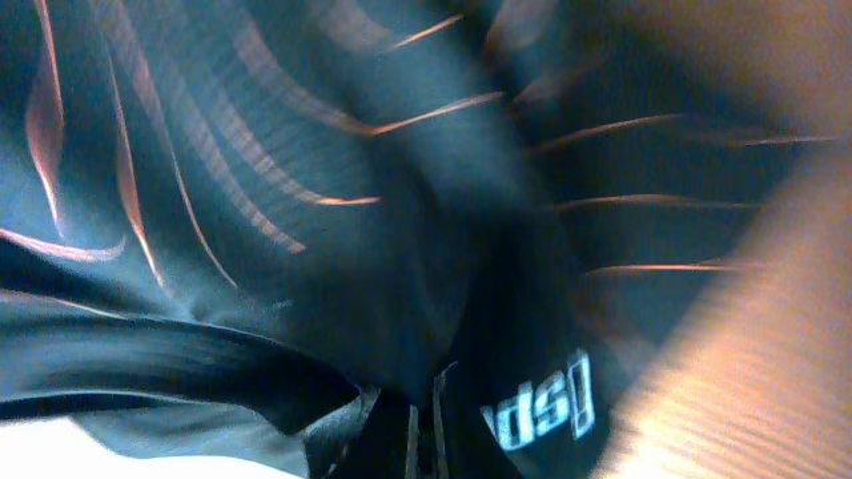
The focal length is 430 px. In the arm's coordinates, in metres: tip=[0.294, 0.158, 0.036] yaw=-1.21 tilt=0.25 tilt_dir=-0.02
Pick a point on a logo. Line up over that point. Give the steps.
Logo: at (569, 403)
Spot straight below the gripper: (411, 331)
Gap right in the picture: about 0.053 m
Gap up in the picture: about -0.030 m
Picture right, in the arm's axes = (cos(yaw), sin(yaw)) = (cos(-1.21), sin(-1.21)) = (0.353, -0.936)
Picture up, in the arm's axes = (-sin(yaw), cos(yaw)) = (0.936, 0.353)
Move = gap right * picture right + gap up * picture up = 0.053 * (0.353, -0.936) + (-0.030) * (0.936, 0.353) = (-0.009, -0.060) m
New position = tip + move = (0.294, 0.158) + (-0.009, -0.060) = (0.285, 0.098) m
Length of the move = sqrt((-0.009)^2 + (-0.060)^2) = 0.061 m
Lined up before moving (within 0.02 m)? 0.061 >= 0.02, so no
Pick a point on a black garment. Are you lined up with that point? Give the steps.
Black garment: at (285, 253)
Spot straight below the gripper: (411, 331)
Gap right in the picture: about -0.035 m
Gap up in the picture: about 0.025 m
Picture right, in the arm's axes = (cos(yaw), sin(yaw)) = (cos(-1.21), sin(-1.21)) = (0.353, -0.936)
Picture up, in the arm's axes = (-sin(yaw), cos(yaw)) = (0.936, 0.353)
Move = gap right * picture right + gap up * picture up = -0.035 * (0.353, -0.936) + 0.025 * (0.936, 0.353) = (0.011, 0.042) m
New position = tip + move = (0.294, 0.158) + (0.011, 0.042) = (0.305, 0.200) m
Length of the move = sqrt(0.011^2 + 0.042^2) = 0.043 m
Lined up (within 0.02 m)? 0.043 >= 0.02, so no
